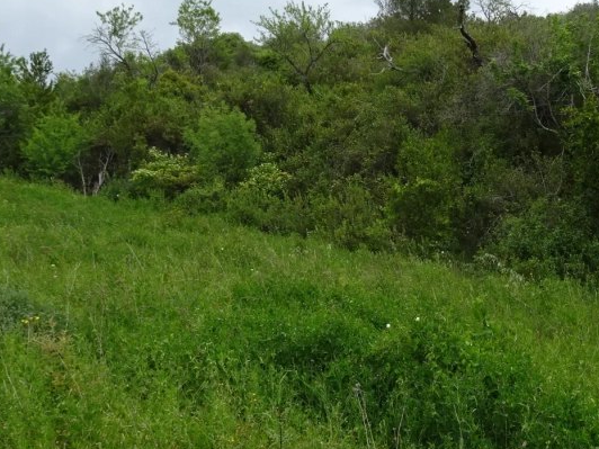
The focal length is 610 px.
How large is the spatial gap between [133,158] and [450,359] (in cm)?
1838

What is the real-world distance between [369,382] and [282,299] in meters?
2.00

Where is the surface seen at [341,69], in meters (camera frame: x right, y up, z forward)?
(1.63, 5.73, 22.07)

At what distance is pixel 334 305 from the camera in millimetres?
5954

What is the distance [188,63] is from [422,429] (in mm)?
28329

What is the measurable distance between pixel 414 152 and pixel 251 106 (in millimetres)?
8942

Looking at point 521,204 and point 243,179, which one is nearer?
point 521,204

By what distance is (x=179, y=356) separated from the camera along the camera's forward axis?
503 centimetres

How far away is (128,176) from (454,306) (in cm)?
1643

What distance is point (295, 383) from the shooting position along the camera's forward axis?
4.73m

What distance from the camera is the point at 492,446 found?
3.61 m

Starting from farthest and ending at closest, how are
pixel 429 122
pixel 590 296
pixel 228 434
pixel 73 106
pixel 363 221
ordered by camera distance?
pixel 73 106 → pixel 429 122 → pixel 363 221 → pixel 590 296 → pixel 228 434

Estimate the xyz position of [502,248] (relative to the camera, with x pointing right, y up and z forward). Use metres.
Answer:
(3.44, -0.41, 9.84)

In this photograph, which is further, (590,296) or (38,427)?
(590,296)

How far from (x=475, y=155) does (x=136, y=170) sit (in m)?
10.5

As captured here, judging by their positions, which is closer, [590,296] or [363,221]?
[590,296]

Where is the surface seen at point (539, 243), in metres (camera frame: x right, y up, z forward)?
(3.97, -0.33, 9.52)

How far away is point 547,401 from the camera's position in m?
3.81

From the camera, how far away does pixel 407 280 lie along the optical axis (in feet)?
27.9

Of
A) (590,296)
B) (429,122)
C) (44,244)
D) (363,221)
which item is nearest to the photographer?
(590,296)

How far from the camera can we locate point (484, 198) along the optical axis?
1162 centimetres

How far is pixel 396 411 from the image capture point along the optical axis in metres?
4.16

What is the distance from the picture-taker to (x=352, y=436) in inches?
155
